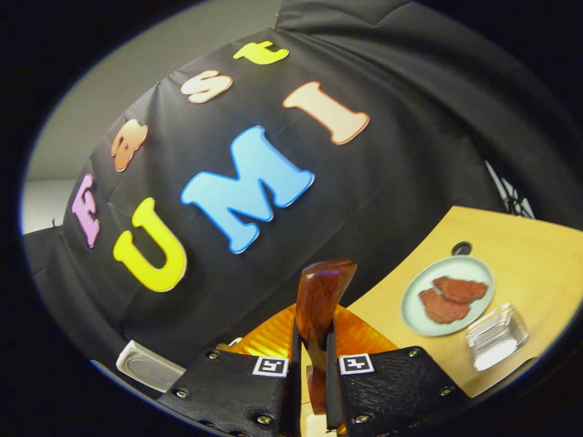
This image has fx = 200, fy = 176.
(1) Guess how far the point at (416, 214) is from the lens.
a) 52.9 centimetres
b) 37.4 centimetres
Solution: a) 52.9 centimetres
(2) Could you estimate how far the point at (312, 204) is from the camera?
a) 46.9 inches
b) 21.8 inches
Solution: b) 21.8 inches
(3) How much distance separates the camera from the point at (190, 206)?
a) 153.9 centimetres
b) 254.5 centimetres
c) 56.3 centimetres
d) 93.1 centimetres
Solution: c) 56.3 centimetres
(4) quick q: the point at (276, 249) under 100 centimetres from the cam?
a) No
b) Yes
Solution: b) Yes
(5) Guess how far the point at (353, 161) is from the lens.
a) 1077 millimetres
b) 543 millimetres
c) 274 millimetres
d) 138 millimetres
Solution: b) 543 millimetres
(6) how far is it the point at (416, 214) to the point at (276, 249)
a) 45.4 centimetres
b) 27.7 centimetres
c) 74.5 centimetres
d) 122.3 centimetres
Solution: a) 45.4 centimetres
